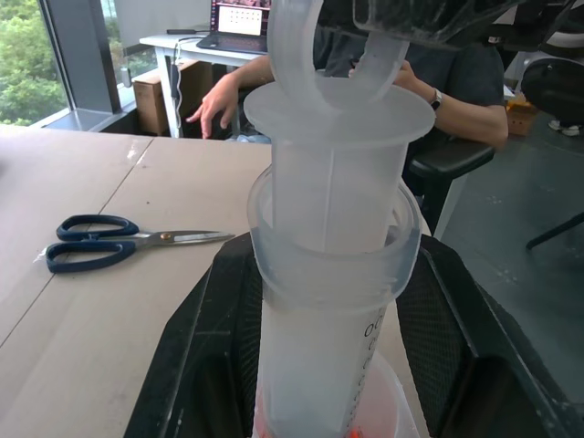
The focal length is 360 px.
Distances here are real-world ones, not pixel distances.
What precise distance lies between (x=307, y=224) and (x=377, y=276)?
0.058 feet

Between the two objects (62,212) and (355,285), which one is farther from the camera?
(62,212)

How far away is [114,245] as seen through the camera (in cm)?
32.9

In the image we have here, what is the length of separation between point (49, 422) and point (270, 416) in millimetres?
174

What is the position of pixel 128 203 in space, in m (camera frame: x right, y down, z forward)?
(-0.180, -0.023, 0.397)

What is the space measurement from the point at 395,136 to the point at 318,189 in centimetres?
1.7

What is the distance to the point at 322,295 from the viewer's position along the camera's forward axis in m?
0.074

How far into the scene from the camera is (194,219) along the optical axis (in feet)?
1.242

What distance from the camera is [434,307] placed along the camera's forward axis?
69 mm

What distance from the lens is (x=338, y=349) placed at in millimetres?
88

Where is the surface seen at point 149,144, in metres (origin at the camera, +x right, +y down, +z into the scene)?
(-0.209, -0.116, 0.529)

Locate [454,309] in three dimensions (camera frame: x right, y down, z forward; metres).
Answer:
(0.029, 0.015, 0.064)

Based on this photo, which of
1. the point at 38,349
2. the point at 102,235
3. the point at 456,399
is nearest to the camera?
the point at 456,399

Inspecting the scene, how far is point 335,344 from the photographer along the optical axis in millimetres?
87

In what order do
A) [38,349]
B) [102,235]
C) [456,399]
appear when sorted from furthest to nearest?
1. [102,235]
2. [38,349]
3. [456,399]

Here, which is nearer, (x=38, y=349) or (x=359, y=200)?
(x=359, y=200)

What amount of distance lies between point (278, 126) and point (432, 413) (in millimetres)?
63

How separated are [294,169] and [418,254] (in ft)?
0.114

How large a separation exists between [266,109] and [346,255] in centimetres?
3.3

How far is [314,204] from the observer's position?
0.072 metres

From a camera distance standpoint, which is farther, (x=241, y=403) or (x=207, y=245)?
(x=207, y=245)

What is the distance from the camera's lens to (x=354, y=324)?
3.25 inches

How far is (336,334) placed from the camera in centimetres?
8.4
